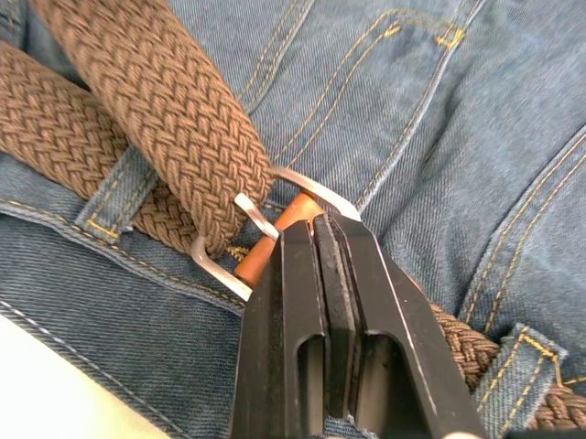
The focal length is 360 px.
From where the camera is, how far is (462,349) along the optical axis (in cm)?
9.9

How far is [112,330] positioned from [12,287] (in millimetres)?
38

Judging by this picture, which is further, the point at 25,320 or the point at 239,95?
the point at 239,95

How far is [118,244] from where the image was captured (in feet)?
0.39

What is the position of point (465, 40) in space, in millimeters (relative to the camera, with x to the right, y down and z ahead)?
(83, -84, 174)

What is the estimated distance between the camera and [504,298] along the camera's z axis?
11.7 cm

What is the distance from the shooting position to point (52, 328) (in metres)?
0.12

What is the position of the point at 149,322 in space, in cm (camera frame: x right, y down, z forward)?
(-4.7, 3.6, 11.6)

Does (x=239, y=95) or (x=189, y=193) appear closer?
(x=189, y=193)

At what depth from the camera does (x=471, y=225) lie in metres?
0.13

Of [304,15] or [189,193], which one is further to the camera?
[304,15]

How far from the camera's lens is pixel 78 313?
0.12 metres

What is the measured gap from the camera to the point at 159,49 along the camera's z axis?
0.10 meters

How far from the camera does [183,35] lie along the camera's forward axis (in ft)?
0.34

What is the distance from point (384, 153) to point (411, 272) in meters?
0.05

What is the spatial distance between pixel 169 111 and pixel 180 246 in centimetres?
4.3

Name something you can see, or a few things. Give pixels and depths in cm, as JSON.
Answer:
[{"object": "small silver-grey metal buckle", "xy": [262, 223], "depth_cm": 10.7}, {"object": "dark brown braided belt", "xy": [137, 118], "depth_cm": 9.8}]

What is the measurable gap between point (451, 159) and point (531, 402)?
8.7cm
